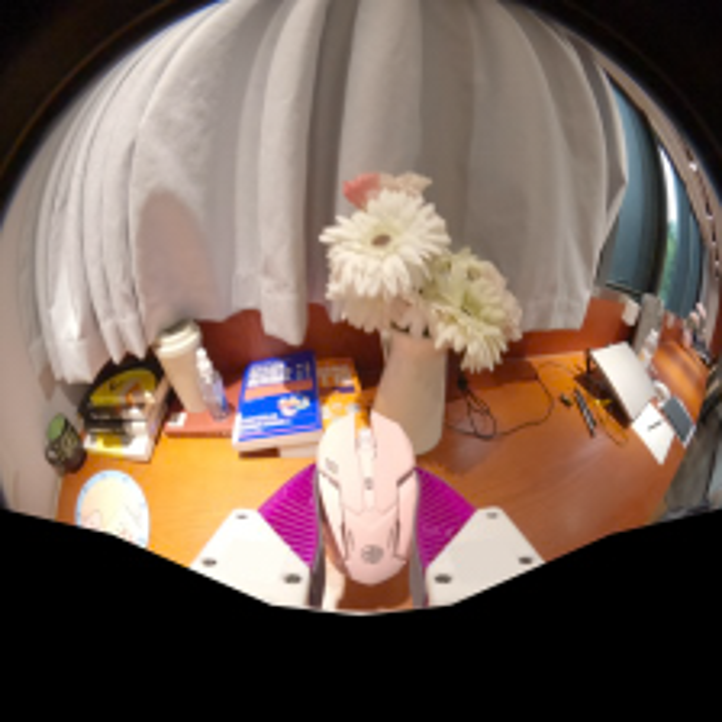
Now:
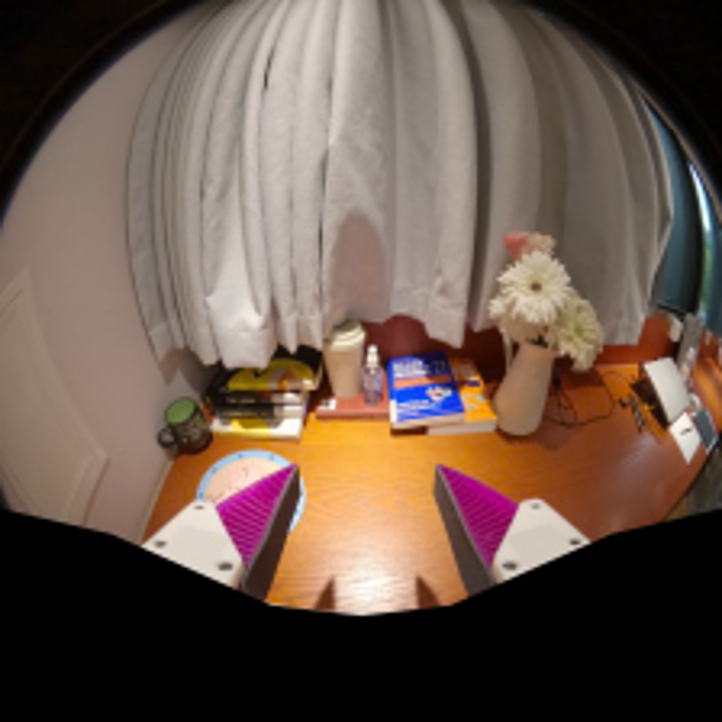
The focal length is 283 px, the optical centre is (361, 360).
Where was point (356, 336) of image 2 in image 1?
[184, 339]
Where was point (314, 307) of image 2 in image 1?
[124, 309]
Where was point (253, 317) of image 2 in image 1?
[73, 326]
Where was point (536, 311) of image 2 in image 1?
[372, 274]
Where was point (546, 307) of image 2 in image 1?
[391, 268]
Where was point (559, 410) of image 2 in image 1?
[471, 418]
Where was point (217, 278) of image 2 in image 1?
[55, 289]
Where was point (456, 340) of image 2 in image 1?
[290, 334]
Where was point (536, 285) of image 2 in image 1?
[382, 238]
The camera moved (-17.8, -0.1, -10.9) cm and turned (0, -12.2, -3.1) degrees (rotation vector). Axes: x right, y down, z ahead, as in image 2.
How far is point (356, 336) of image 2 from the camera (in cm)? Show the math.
Match in image 1: (184, 339)
Lens distortion: too large to triangulate
Estimated depth ≈ 53.6 cm
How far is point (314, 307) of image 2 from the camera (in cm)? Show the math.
Match in image 1: (124, 309)
Lens distortion: too large to triangulate
Estimated depth ≈ 44.7 cm
